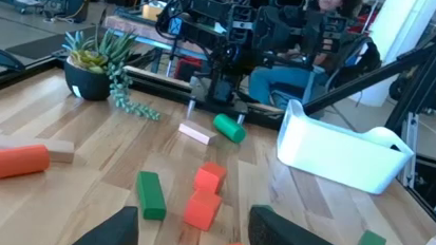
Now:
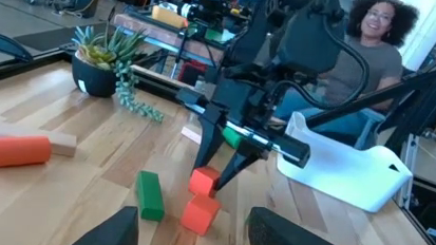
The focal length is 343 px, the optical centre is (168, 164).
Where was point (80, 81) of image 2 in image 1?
[74, 87]
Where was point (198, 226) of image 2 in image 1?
[202, 222]
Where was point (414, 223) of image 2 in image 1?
[420, 202]
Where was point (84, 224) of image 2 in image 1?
[87, 229]
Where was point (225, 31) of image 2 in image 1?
[217, 24]
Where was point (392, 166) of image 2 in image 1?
[393, 146]
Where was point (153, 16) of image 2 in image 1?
[144, 15]
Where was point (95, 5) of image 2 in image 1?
[86, 9]
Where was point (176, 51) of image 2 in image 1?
[170, 48]
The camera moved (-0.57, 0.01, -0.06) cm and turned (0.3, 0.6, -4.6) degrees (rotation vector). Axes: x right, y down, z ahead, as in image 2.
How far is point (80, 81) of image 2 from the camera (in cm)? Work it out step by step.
In image 1: (74, 87)
Lens distortion: small
Without the rotation = (74, 87) rotated by (-0.3, -0.6, 4.6) degrees = (77, 81)
Shift in x = 77 - 80 = -3 px, too small to triangulate
Depth by eye ≈ 61.3 cm
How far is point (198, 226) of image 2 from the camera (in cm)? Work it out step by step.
In image 1: (202, 222)
Lens distortion: small
Without the rotation = (202, 222) rotated by (-0.3, -0.6, 4.6) degrees = (194, 226)
Shift in x = 194 - 198 = -4 px, too small to triangulate
Depth by eye ≈ 36.9 cm
